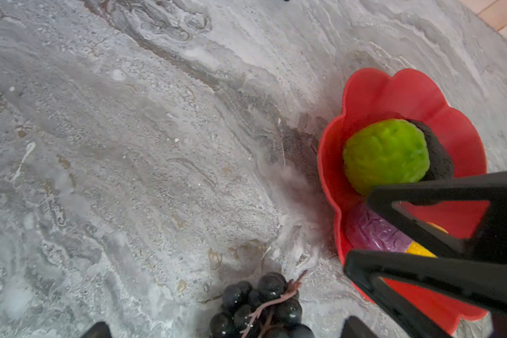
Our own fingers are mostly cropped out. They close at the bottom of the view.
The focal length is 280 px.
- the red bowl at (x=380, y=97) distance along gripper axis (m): 0.249
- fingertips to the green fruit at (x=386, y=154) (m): 0.225
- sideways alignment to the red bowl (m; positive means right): +0.176
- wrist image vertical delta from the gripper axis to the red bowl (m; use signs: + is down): -0.022
